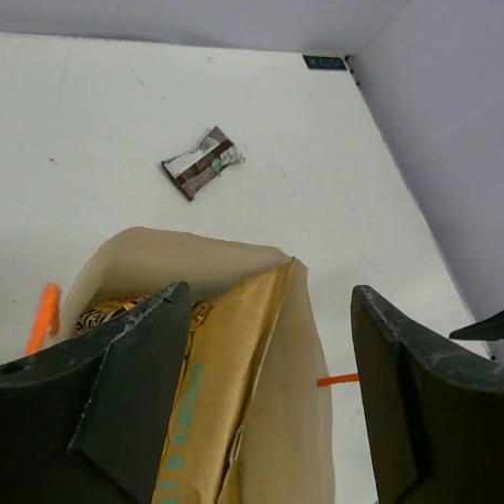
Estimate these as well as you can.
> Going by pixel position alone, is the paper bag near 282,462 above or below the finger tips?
Below.
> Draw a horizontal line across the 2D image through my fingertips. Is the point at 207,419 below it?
Yes.
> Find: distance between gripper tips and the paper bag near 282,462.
17cm.
